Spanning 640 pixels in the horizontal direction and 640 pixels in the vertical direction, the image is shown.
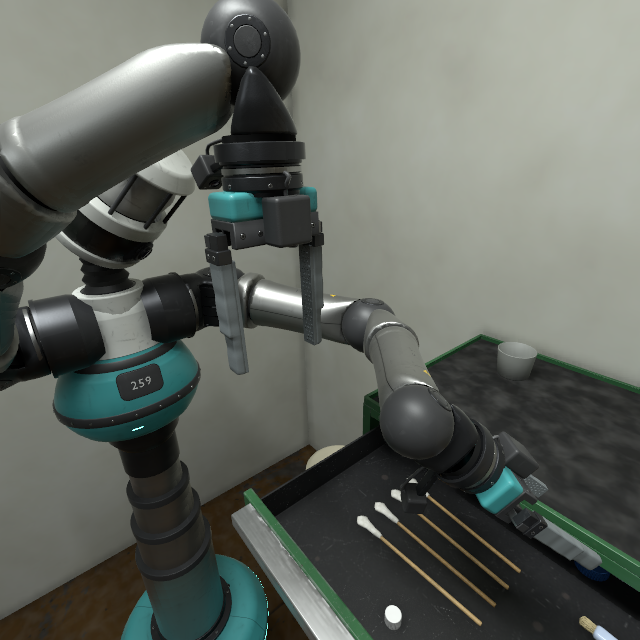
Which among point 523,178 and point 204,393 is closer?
point 523,178

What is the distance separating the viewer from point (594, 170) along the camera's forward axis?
76.0 cm

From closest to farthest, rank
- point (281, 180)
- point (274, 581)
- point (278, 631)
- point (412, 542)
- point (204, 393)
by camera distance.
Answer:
point (281, 180) → point (274, 581) → point (412, 542) → point (278, 631) → point (204, 393)

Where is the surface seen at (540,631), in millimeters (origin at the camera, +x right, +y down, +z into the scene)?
(290, 410, 496)

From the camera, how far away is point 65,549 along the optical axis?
1.373m

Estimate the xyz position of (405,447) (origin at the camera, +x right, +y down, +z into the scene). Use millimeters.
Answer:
(77, 115, 340)

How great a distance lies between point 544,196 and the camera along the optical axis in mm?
843

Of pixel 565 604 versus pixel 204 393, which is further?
pixel 204 393

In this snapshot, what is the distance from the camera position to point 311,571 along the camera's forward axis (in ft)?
1.635

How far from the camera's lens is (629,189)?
2.381ft

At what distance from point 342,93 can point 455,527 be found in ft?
4.062

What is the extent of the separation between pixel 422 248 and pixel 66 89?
3.515ft

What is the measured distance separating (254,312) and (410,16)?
0.902 m

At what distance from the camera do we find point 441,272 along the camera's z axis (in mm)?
1107

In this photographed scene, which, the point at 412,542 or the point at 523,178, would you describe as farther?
the point at 523,178

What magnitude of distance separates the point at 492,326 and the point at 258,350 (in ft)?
3.217

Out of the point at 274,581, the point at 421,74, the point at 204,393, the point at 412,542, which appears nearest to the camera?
the point at 274,581

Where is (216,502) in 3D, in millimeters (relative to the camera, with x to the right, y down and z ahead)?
(-473, 834, 1725)

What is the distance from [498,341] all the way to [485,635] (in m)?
0.679

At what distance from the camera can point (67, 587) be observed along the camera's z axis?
1.395m

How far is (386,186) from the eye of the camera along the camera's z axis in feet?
3.871

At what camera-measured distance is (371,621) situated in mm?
512

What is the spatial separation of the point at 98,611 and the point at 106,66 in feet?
5.745
